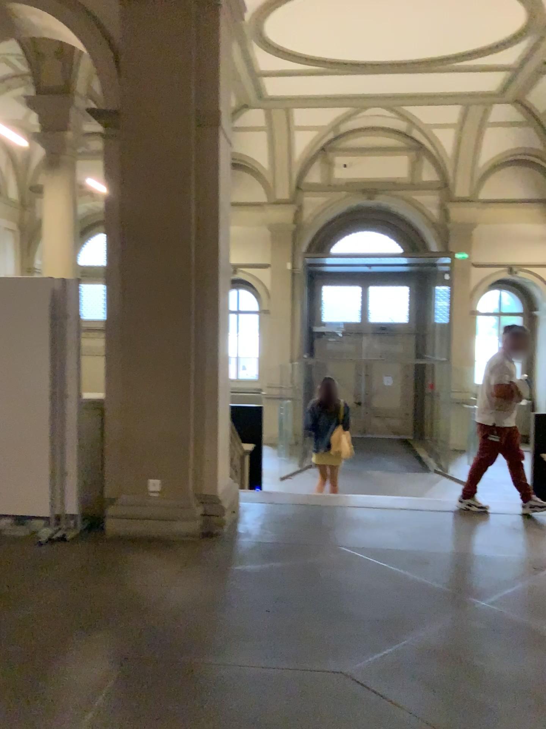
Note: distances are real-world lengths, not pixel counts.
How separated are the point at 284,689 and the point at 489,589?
159 cm

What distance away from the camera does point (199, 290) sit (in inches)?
181

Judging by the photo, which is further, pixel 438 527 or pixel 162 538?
pixel 438 527

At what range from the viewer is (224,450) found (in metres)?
4.91

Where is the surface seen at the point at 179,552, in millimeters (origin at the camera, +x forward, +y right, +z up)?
(4211, -659, -1317)

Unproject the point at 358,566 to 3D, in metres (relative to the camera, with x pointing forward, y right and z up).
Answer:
(3.97, 0.55, -1.34)

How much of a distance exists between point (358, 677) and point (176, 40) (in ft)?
14.3

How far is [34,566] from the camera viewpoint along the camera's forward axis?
3.95 metres

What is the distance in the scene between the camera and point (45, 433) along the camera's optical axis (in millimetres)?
4590

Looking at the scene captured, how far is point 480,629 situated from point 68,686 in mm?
2037

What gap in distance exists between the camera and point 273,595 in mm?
3539

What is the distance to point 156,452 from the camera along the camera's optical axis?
15.1ft

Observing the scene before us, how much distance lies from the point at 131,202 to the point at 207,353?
126 cm

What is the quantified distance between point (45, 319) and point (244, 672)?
9.63 feet

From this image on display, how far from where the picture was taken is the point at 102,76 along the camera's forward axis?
15.0 feet

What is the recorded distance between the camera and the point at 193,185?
455 cm

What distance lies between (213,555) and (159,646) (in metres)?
1.20

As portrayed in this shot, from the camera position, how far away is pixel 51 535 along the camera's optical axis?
443cm

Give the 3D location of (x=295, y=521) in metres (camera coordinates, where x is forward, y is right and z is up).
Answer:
(4.88, 0.17, -1.27)
